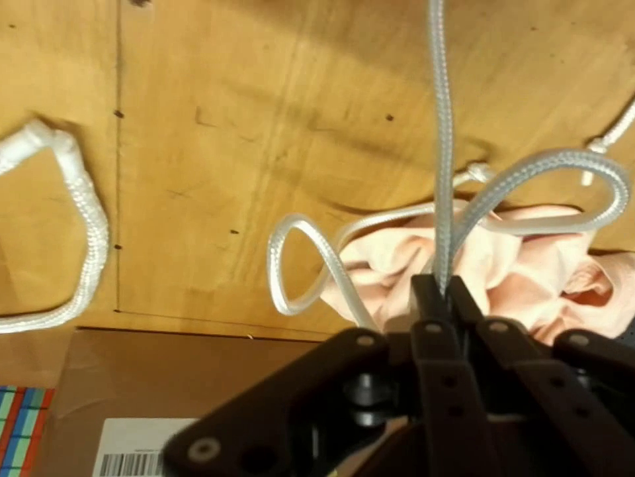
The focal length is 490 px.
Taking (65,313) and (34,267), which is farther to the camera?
(65,313)

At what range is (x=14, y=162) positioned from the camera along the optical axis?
0.914 feet

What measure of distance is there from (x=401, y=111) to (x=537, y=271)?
0.16 m

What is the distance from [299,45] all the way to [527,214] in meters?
0.20

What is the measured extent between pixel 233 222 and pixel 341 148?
101mm

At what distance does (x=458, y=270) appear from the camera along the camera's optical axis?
335 mm

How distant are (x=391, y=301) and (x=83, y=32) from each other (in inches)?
9.93

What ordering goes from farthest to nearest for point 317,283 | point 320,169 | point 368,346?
1. point 317,283
2. point 320,169
3. point 368,346

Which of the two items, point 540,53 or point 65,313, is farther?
point 65,313

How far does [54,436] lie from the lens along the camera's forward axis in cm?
40.5

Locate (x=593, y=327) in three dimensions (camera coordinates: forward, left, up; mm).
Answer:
(392, -232, -75)

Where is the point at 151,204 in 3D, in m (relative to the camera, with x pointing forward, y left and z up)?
(0.328, 0.108, 0.022)

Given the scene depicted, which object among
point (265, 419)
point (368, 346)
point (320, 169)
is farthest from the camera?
point (320, 169)

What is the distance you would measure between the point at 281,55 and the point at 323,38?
0.89 inches

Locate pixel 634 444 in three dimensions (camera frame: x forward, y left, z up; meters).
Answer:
(0.074, -0.051, -0.033)

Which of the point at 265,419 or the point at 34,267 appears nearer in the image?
the point at 265,419

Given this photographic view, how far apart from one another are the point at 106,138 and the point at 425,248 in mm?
212

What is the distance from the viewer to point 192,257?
0.38m

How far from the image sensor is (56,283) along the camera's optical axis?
0.40 m

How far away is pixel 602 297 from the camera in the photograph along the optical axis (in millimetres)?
368

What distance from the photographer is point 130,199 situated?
32.4 cm

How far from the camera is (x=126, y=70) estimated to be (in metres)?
0.25

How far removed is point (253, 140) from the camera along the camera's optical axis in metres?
0.28
